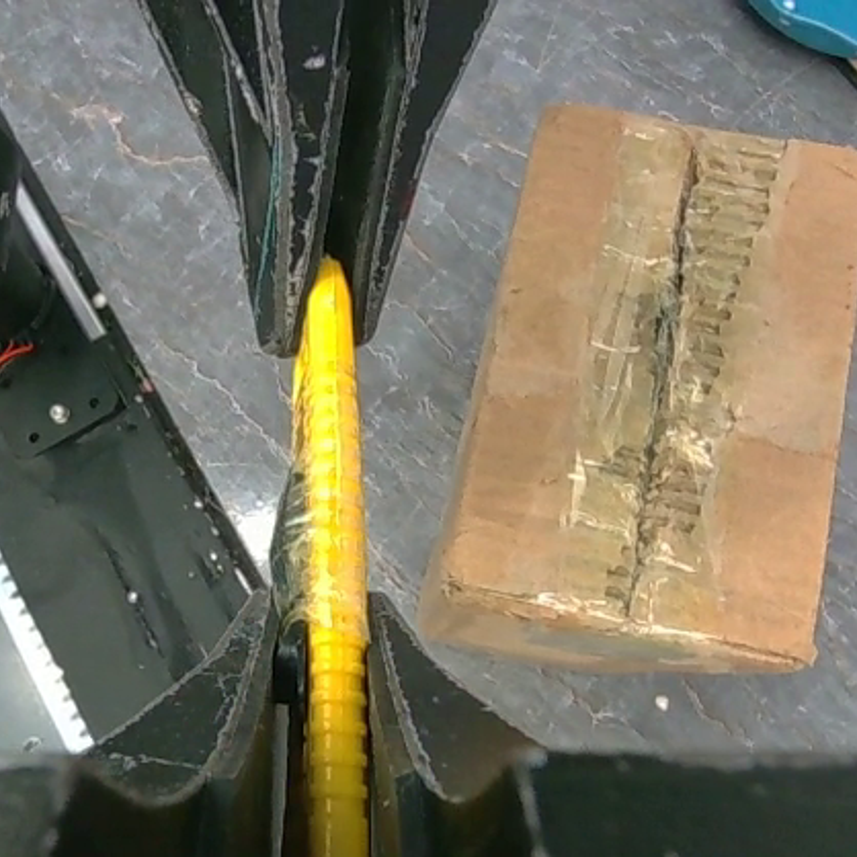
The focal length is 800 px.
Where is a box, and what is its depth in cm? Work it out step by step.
Location: (644, 493)
Opposite edges: (479, 370), (839, 429)
Apparent size = sqrt((839 - 479)^2 + (429 - 370)^2) = 365 px
True size: about 10.5 cm
Distance = focal length * true size / apparent size = 800 * 10.5 / 365 = 23.0 cm
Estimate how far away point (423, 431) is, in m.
0.465
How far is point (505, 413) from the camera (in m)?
0.238
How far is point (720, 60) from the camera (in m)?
0.514
